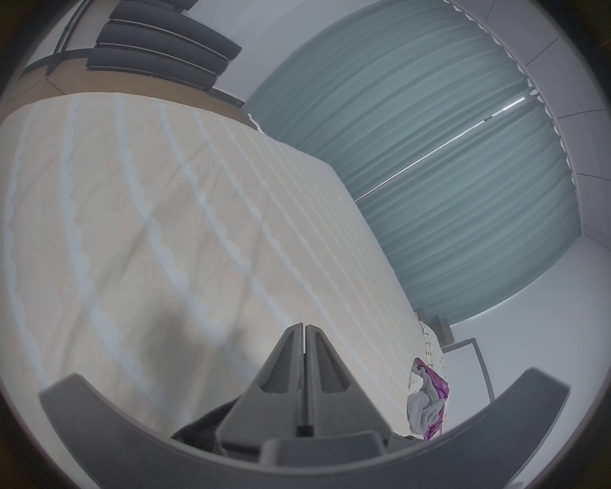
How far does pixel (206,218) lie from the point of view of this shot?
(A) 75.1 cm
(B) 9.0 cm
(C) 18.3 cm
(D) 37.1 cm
C
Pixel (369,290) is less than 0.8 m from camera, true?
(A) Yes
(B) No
A
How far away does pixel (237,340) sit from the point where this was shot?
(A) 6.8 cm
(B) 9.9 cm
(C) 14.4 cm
C
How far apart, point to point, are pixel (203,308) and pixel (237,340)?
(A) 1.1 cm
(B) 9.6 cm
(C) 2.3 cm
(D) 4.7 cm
D
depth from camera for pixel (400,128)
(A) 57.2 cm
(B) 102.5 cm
B
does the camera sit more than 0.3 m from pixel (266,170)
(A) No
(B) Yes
B
